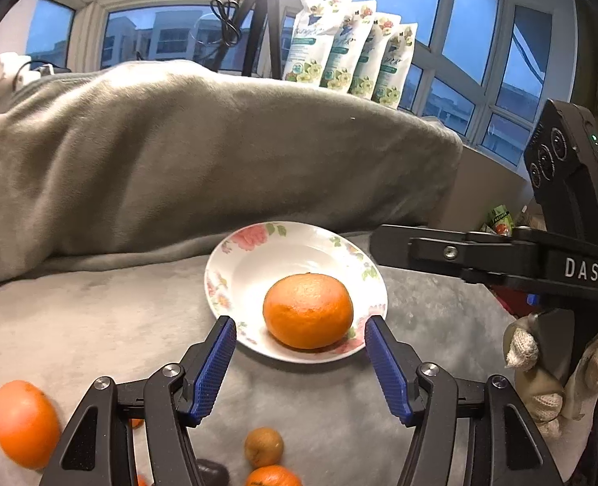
| the point at <224, 297> distance from lens | 21 cm |
| the point at <211, 343> z-depth | 9 cm |
| the point at <177, 230> depth from viewpoint | 26 cm |
| the point at <405, 181> vs the point at <137, 349> nearer | the point at <137, 349> |
| camera-to-point at <412, 122> distance | 31 cm |
